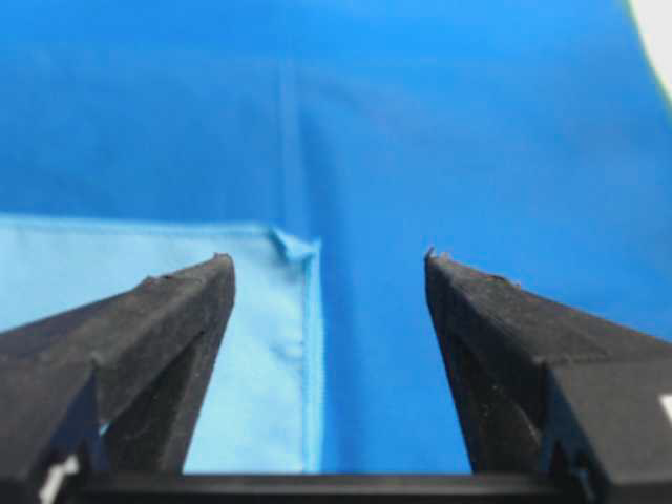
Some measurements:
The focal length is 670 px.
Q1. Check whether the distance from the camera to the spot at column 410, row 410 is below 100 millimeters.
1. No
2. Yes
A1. 1

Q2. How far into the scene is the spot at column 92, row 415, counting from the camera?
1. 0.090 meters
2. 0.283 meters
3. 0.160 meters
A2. 1

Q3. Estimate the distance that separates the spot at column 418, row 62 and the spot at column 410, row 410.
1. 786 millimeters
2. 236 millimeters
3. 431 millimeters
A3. 2

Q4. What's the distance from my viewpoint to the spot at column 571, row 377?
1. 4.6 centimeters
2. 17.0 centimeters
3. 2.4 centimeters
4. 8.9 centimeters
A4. 4

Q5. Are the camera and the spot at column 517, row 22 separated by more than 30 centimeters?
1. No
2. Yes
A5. 2

